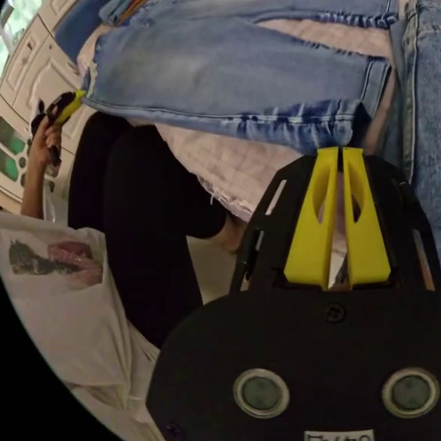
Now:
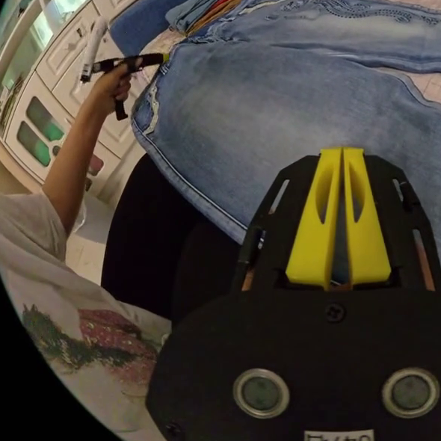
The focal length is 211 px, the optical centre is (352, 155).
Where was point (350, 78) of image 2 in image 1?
[202, 38]
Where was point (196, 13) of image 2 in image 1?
[122, 7]
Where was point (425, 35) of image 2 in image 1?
out of view
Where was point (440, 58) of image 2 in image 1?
[269, 10]
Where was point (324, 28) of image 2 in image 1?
[203, 5]
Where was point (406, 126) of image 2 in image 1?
[224, 59]
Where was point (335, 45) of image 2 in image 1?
[204, 17]
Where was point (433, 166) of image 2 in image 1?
[233, 78]
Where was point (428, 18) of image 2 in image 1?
out of view
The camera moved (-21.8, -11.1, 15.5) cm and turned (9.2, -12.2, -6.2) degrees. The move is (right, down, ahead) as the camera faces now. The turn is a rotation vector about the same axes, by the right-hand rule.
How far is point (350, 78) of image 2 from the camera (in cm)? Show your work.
Same point in image 1: (202, 38)
Lens distortion: too large to triangulate
Estimated depth ≈ 30.3 cm
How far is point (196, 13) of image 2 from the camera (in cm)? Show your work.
Same point in image 1: (122, 7)
Lens distortion: too large to triangulate
Estimated depth ≈ 59.5 cm
